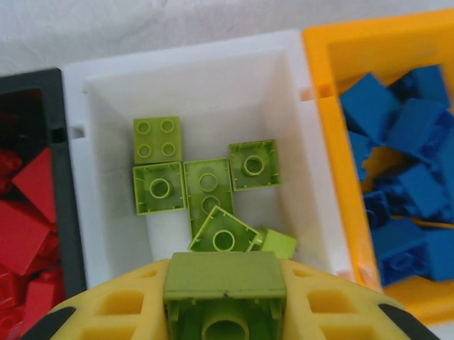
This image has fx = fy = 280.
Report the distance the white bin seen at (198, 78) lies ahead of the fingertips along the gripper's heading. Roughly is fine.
approximately 9 cm
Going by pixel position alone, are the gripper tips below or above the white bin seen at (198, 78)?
below
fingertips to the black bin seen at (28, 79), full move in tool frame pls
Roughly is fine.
9 cm to the left; 5 cm up; 7 cm forward
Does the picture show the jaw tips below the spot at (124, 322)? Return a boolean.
false
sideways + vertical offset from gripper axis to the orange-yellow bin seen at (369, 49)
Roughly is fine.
8 cm to the right; 7 cm up
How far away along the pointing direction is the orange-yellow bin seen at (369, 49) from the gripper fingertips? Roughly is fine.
approximately 10 cm
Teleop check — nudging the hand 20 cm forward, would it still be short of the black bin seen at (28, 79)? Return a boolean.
false
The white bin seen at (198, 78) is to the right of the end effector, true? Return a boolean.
false
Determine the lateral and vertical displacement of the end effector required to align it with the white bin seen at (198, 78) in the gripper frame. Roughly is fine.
1 cm to the left; 5 cm up
